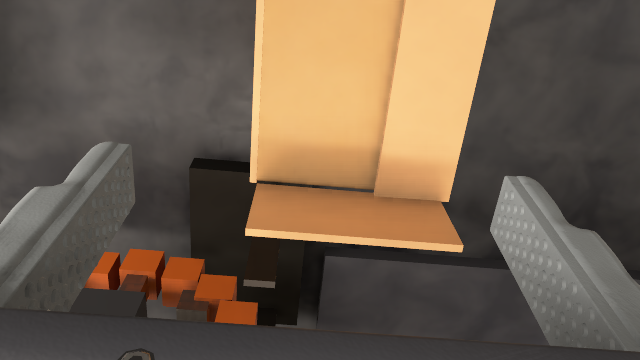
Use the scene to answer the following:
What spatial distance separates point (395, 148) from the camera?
30.5 cm

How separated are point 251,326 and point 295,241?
398 millimetres

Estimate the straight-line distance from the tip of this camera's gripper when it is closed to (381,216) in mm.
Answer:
136

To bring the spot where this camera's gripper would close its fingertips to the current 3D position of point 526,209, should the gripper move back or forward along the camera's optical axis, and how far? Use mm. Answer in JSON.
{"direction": "back", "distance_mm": 19}

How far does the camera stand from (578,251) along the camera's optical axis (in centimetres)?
12.5

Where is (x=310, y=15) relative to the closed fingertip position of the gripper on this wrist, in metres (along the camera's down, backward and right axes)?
(-0.087, -0.113, -0.004)

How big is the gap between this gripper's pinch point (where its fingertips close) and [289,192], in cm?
15.0

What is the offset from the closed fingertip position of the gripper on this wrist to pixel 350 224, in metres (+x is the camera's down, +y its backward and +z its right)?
(0.021, -0.118, 0.017)

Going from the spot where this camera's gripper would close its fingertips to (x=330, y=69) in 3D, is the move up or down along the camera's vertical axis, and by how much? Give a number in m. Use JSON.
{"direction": "up", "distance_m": 0.062}

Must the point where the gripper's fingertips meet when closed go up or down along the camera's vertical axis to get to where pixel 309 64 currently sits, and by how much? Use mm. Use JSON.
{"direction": "up", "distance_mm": 65}

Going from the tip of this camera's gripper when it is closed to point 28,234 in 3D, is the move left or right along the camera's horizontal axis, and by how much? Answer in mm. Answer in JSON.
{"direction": "left", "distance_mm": 60}

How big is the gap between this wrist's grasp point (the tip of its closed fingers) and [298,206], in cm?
13.3

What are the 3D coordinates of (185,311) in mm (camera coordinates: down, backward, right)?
(96, -391, -98)

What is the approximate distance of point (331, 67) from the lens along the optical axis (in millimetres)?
289

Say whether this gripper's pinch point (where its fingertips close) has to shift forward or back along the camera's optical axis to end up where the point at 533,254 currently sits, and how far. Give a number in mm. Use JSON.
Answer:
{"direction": "back", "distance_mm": 26}

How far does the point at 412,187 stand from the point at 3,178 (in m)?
0.361

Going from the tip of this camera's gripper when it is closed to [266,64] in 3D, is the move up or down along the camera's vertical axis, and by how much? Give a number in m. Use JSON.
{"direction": "up", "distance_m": 0.065}

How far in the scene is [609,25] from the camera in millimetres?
407

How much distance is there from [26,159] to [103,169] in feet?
1.218

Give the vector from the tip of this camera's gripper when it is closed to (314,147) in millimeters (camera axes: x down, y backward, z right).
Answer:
(-21, -147, -3)
